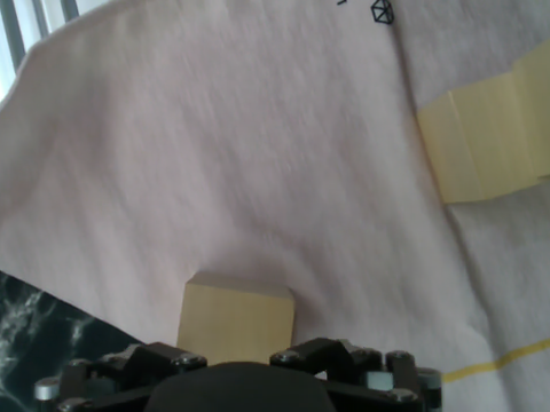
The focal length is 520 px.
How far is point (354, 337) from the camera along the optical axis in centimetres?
32.6

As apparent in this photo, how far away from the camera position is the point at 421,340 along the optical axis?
0.327m

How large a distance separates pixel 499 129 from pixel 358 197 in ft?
0.296

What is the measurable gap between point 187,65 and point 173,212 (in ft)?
0.309

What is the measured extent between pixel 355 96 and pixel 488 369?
0.187 m

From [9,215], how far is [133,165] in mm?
85

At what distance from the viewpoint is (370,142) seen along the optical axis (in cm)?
33.0

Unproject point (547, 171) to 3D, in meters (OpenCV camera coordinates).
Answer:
(0.133, -0.017, 0.263)

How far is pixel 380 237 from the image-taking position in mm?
329

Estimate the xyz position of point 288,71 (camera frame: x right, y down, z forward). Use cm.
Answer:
(0.8, -8.6, 33.1)

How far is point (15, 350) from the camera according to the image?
0.321 meters

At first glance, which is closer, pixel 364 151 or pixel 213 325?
pixel 213 325

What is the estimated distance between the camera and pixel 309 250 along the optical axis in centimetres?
32.8

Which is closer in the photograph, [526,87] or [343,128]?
[526,87]

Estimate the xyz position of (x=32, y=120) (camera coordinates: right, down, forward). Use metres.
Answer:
(-0.150, -0.053, 0.314)

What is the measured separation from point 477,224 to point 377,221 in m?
0.062

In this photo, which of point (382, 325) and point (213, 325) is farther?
point (382, 325)

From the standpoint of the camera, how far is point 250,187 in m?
0.328

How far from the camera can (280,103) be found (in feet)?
1.083

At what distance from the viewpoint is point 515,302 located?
0.331 m

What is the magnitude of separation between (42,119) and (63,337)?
0.138 m
